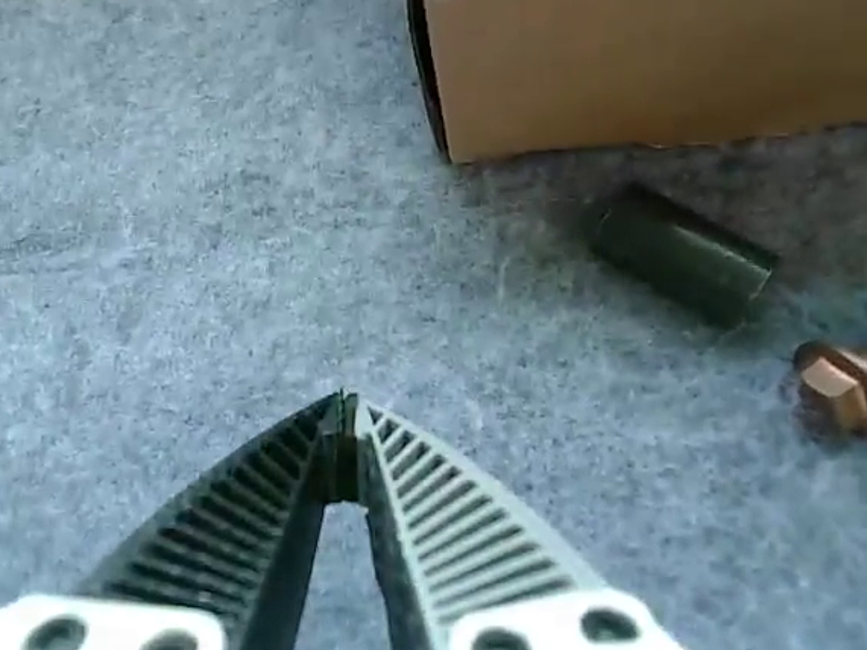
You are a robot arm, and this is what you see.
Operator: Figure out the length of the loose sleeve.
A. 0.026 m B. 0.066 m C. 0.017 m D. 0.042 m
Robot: D
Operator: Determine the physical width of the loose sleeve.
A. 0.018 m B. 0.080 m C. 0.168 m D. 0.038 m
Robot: A
